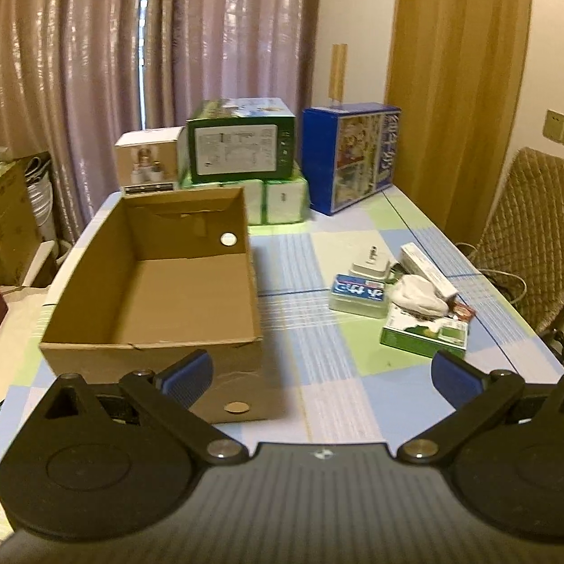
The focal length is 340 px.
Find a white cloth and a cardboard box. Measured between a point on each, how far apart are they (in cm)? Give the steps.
White cloth: at (412, 293), depth ≈ 44.8 cm
Cardboard box: at (350, 141), depth ≈ 67.4 cm
Gap in the image plane ≈ 31.2 cm
Depth gap = 67.4 - 44.8 = 22.6 cm
Total distance = √(gap in the image plane² + depth gap²) = √(31.2² + 22.6²) = 38.5 cm
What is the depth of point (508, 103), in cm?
90.1
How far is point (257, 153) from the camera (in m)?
0.599
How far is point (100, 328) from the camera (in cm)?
35.8
